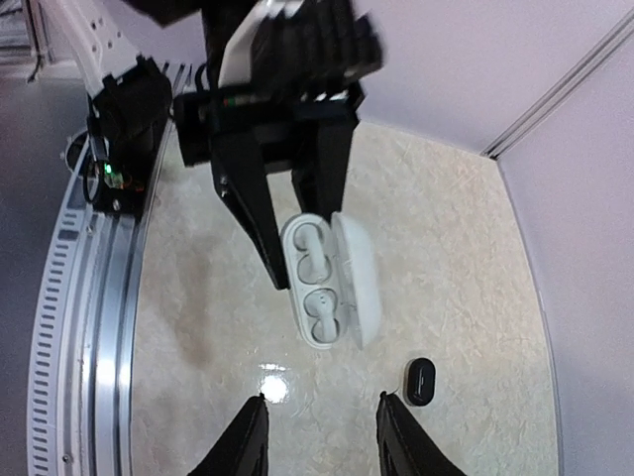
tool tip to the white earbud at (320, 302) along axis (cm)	6
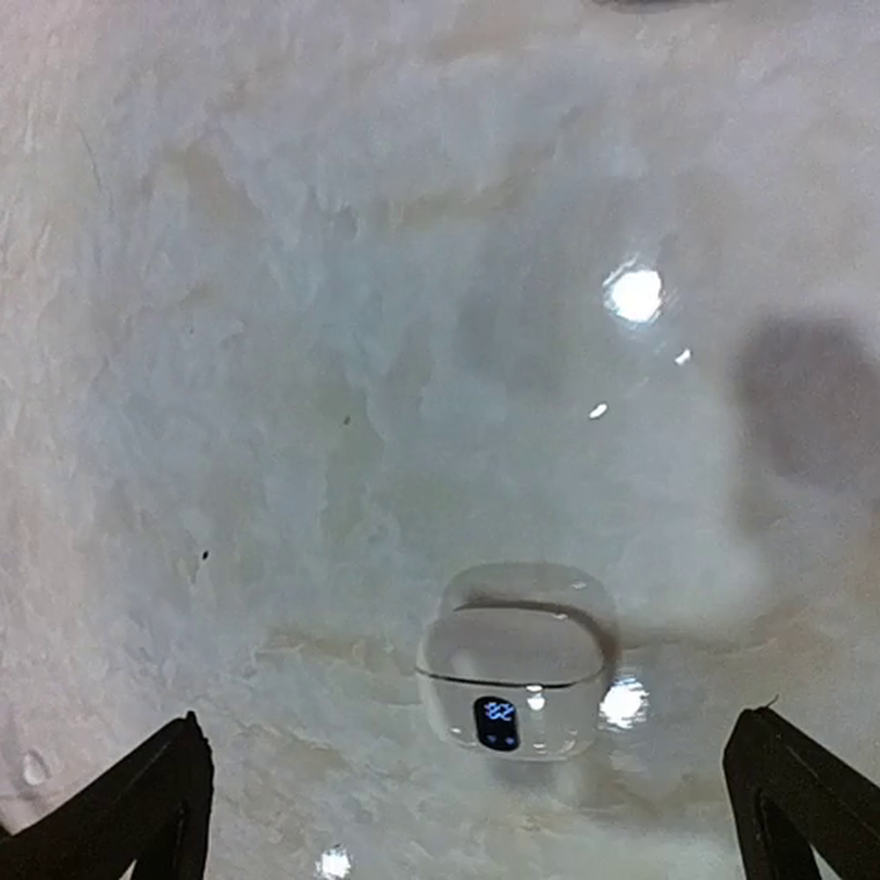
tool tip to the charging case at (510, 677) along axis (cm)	5
